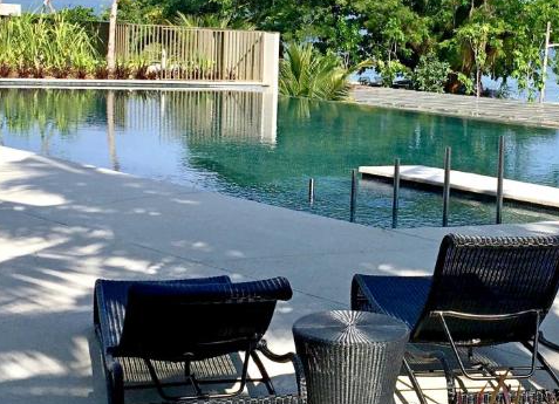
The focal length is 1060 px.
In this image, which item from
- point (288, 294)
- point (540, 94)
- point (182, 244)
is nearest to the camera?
point (288, 294)

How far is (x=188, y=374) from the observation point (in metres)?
3.85

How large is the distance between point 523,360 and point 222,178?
761cm

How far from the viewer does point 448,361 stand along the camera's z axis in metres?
4.65

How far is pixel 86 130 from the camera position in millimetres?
15855

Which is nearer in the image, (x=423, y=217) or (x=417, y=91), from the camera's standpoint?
(x=423, y=217)

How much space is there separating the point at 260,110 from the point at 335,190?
9.17m

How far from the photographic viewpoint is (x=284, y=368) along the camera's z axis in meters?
4.53

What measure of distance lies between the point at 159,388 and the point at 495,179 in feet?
26.3

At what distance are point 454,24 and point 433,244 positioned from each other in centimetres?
2031

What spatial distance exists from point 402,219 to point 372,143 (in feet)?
20.5

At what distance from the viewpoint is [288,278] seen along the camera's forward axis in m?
5.99

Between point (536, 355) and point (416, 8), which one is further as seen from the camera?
point (416, 8)

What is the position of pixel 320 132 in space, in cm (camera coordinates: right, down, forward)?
(66, -112, 1719)

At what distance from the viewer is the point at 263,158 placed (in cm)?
1374

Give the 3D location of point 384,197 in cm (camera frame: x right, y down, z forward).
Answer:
(112, -5, 1123)

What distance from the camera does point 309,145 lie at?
15336mm

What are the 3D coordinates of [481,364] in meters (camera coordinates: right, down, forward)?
(0.82, 0.66, 4.28)

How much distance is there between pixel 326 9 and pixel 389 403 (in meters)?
23.4

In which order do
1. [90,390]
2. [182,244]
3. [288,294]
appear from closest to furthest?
[288,294] < [90,390] < [182,244]

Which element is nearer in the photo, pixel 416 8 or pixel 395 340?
pixel 395 340

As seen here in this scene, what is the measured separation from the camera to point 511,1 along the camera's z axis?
26.0 metres

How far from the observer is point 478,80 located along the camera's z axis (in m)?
24.4
